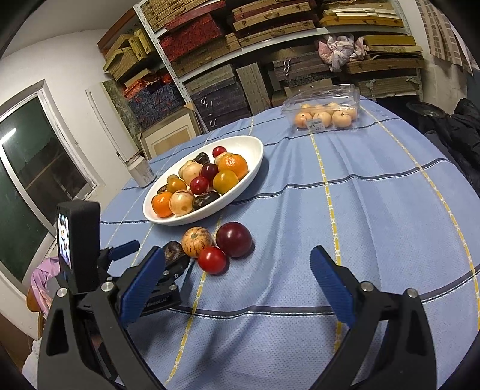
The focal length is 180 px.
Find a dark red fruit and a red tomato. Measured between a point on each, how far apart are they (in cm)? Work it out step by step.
Dark red fruit: pixel (234, 237), depth ≈ 18.9 cm
Red tomato: pixel (212, 260), depth ≈ 18.7 cm
Gap in the image plane ≈ 3.4 cm
Depth gap = 18.9 - 18.7 = 0.2 cm
Straight-line distance = √(gap in the image plane² + depth gap²) = √(3.4² + 0.2²) = 3.4 cm
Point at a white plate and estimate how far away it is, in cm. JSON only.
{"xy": [249, 146], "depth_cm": 36.1}
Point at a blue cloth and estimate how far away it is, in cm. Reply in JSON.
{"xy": [262, 329], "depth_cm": 13.1}
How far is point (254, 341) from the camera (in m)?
0.125
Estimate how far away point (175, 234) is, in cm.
28.4
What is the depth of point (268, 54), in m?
1.001
